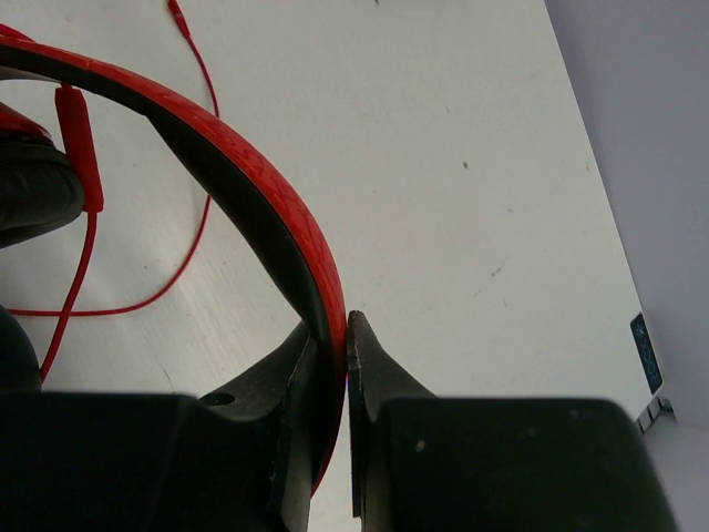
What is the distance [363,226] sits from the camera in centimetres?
36.9

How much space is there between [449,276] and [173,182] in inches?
9.93

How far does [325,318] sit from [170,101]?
67mm

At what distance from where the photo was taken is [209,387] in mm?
299

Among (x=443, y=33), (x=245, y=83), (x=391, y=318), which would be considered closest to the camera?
(x=245, y=83)

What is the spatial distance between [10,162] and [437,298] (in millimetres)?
335

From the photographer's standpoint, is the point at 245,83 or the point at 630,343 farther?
the point at 630,343

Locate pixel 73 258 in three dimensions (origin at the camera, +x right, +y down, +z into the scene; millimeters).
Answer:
(-173, -8, 265)

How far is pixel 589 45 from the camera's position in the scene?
501 millimetres

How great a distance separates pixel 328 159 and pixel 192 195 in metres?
0.114

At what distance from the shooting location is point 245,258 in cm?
31.8

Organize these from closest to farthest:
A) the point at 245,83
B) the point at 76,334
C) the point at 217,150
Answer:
the point at 217,150
the point at 76,334
the point at 245,83

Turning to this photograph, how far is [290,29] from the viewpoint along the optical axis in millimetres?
347

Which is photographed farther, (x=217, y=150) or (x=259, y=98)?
(x=259, y=98)

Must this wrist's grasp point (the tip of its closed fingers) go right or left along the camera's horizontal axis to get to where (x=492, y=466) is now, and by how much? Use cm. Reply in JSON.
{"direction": "right", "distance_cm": 1.6}

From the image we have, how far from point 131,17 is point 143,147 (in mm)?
89

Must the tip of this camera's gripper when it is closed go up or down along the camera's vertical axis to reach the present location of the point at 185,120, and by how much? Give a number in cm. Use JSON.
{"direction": "up", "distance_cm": 5.5}

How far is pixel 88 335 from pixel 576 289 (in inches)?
19.33

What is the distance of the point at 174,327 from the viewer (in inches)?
11.44

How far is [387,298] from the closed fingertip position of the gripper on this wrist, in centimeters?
23.0

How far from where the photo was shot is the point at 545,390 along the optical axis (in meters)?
0.470

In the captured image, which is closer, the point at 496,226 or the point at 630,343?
the point at 496,226

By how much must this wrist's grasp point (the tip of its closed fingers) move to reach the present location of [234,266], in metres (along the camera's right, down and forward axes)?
(-0.081, -0.021, 0.164)

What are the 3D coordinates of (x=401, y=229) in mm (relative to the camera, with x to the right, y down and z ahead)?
(42, -38, 388)

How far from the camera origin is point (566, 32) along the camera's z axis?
514 millimetres

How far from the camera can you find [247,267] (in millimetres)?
318

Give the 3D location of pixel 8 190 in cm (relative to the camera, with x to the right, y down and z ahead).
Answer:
(-9.7, -2.3, 12.0)
